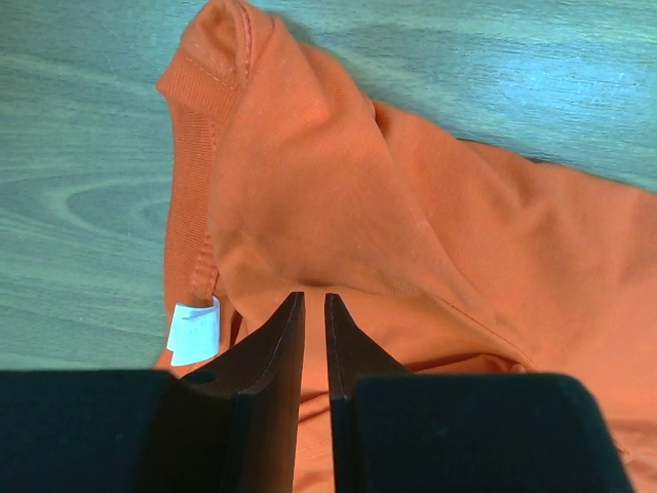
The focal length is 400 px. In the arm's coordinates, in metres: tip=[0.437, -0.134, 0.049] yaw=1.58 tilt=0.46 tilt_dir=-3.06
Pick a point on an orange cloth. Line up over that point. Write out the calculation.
Orange cloth: at (477, 259)
Where the gripper would land: (315, 294)
Gap right in the image ≈ 0.062 m
Gap up in the image ≈ 0.012 m
Image right, in the arm's axes = (cos(yaw), sin(yaw)) = (cos(1.58), sin(1.58)) = (-0.009, 1.000)
Image up, in the arm's axes = (-sin(yaw), cos(yaw)) = (-1.000, -0.009)
Move = gap right × image right + gap up × image up = 0.062 × (-0.009, 1.000) + 0.012 × (-1.000, -0.009) = (-0.013, 0.062) m
Target = tip + move = (0.437, -0.134) + (-0.013, 0.062) = (0.424, -0.072) m
Length of the move = √((-0.013)² + 0.062²) = 0.063 m
Lined up to begin with (within 0.02 m)? 0.063 ≥ 0.02, so no
